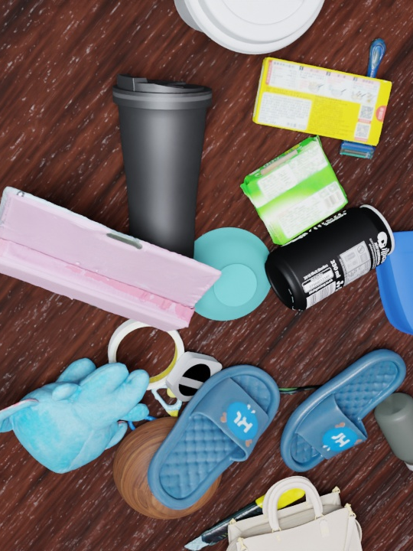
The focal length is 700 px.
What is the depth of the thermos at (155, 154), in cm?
78.3
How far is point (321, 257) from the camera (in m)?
0.815
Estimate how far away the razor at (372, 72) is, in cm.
85.1
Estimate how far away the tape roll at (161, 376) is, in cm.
87.7
